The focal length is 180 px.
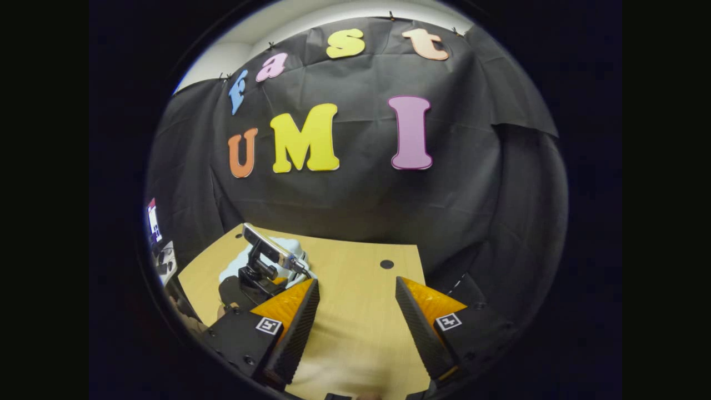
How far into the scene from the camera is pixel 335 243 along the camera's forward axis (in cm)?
86.1

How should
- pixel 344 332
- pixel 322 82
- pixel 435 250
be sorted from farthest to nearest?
pixel 435 250 → pixel 322 82 → pixel 344 332

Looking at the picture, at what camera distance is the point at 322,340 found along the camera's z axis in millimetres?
380

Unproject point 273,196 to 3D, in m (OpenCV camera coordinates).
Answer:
(-0.410, -0.121, 0.877)

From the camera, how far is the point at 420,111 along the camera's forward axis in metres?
0.565

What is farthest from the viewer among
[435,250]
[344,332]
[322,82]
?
[435,250]

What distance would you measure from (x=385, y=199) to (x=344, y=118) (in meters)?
0.423

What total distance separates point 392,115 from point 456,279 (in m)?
0.979

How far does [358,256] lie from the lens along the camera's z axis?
2.502 ft

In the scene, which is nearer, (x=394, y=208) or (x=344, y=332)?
(x=344, y=332)

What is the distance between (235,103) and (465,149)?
125.8 centimetres

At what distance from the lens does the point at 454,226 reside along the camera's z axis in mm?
729

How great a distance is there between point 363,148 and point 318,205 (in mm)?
356

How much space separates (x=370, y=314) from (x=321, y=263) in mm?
332

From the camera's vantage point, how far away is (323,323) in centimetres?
44.1

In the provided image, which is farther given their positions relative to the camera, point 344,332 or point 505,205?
point 505,205

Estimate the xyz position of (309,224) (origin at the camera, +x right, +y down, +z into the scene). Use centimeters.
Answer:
(-21.6, 4.0, 88.6)

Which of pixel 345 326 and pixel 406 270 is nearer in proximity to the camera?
pixel 345 326

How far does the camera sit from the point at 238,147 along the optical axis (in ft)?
2.698

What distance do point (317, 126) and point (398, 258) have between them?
72.4cm

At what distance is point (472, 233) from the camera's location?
2.378ft

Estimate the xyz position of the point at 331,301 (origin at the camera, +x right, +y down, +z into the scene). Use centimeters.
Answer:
(-6.8, 30.9, 52.8)

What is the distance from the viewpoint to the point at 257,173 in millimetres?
857
